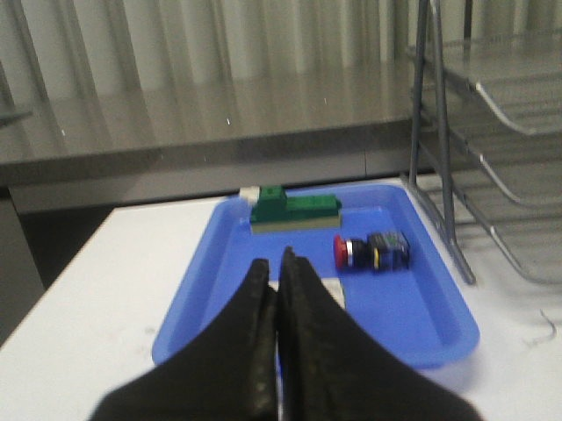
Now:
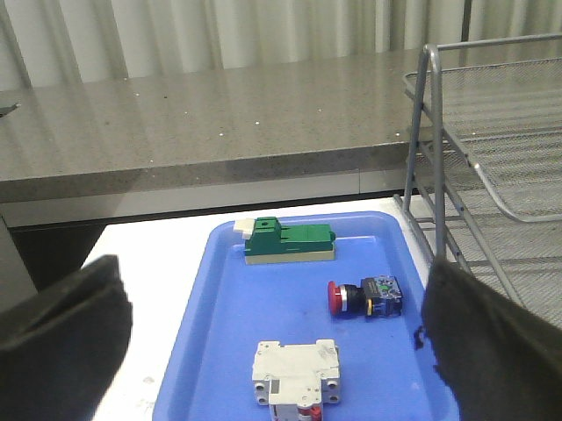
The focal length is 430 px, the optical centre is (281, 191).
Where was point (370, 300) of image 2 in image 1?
[376, 250]
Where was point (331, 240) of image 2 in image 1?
[337, 208]
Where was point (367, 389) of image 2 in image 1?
[375, 329]
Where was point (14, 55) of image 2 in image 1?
[32, 69]
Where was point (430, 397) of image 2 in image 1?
[441, 332]
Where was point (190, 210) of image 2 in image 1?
[198, 194]
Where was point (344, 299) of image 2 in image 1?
[350, 253]
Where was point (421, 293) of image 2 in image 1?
[429, 244]
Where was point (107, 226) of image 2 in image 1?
[114, 209]
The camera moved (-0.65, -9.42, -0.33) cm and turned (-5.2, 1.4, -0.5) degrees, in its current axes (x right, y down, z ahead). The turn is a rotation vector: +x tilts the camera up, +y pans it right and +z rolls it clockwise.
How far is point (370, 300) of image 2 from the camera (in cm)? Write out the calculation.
Match in image 1: (376, 250)
Lens distortion: small
Without the rotation = (376, 250) rotated by (5.2, -1.4, 0.5) degrees = (364, 211)
Parallax in y = 211 − 300 = -89 px
Pixels from centre = 211 − 191 = 20 px
Depth = (focal length × move down − pixels from centre × move ahead) ÷ parallax = (430 × (-9.42) − 20 × (-0.33)) ÷ (-89) = (-4050.6 − (-6.6)) ÷ (-89) = -4044 ÷ (-89) = 45.4 cm
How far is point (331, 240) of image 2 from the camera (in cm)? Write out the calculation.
Match in image 1: (337, 208)
Lens distortion: small
Without the rotation = (337, 208) rotated by (5.2, -1.4, 0.5) degrees = (326, 169)
Parallax in y = 169 − 240 = -71 px
Pixels from centre = 169 − 191 = -22 px
Depth = (focal length × move down − pixels from centre × move ahead) ÷ parallax = (430 × (-9.42) − (-22) × (-0.33)) ÷ (-71) = (-4050.6 − 7.26) ÷ (-71) = -4057.86 ÷ (-71) = 57.2 cm
